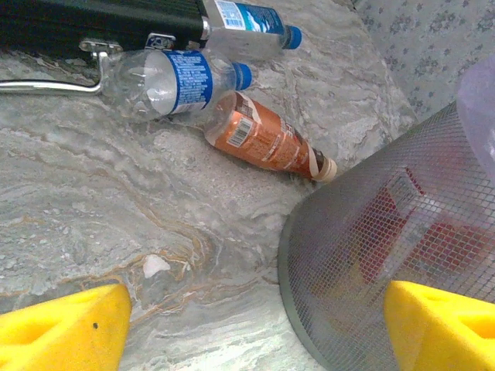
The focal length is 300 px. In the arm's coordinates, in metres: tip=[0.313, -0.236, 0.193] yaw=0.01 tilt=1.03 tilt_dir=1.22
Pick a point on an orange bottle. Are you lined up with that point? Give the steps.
Orange bottle: pixel (264, 141)
Spot straight below the gripper: (138, 325)
Offset right in the picture ≈ 0.079 m
Offset up in the picture ≈ 0.164 m
Picture right, in the arm's axes = (cos(yaw), sin(yaw)) = (cos(0.01), sin(0.01)) = (1.000, 0.010)
Picture up, in the arm's axes = (-sin(yaw), cos(yaw)) = (-0.010, 1.000)
Move = offset right * picture right + offset up * picture up = 0.079 * (1.000, 0.010) + 0.164 * (-0.010, 1.000) = (0.077, 0.165) m
New position = tip + move = (0.313, -0.236) + (0.077, 0.165) = (0.390, -0.071) m
Distance to move = sqrt(0.077^2 + 0.165^2) = 0.182 m
Lined up (within 0.02 m)? 0.182 >= 0.02, so no
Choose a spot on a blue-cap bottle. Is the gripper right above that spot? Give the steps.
Blue-cap bottle: pixel (247, 17)
Spot straight below the gripper: (138, 325)
Offset right in the picture ≈ 0.053 m
Offset up in the picture ≈ 0.326 m
Picture right, in the arm's axes = (cos(yaw), sin(yaw)) = (cos(0.01), sin(0.01)) = (1.000, 0.010)
Picture up, in the arm's axes = (-sin(yaw), cos(yaw)) = (-0.010, 1.000)
Move = offset right * picture right + offset up * picture up = 0.053 * (1.000, 0.010) + 0.326 * (-0.010, 1.000) = (0.050, 0.327) m
New position = tip + move = (0.313, -0.236) + (0.050, 0.327) = (0.363, 0.091) m
Distance to move = sqrt(0.050^2 + 0.327^2) = 0.331 m
Lined up (within 0.02 m)? 0.331 >= 0.02, so no
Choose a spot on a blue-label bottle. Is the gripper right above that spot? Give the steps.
Blue-label bottle: pixel (166, 79)
Spot straight below the gripper: (138, 325)
Offset right in the picture ≈ -0.021 m (measured parallel to the ground, though from here the point appears right of the landing spot)
Offset up in the picture ≈ 0.189 m
Picture right, in the arm's axes = (cos(yaw), sin(yaw)) = (cos(0.01), sin(0.01)) = (1.000, 0.010)
Picture up, in the arm's axes = (-sin(yaw), cos(yaw)) = (-0.010, 1.000)
Move = offset right * picture right + offset up * picture up = -0.021 * (1.000, 0.010) + 0.189 * (-0.010, 1.000) = (-0.023, 0.189) m
New position = tip + move = (0.313, -0.236) + (-0.023, 0.189) = (0.290, -0.047) m
Distance to move = sqrt((-0.023)^2 + 0.189^2) = 0.190 m
Lined up (within 0.02 m)? 0.190 >= 0.02, so no
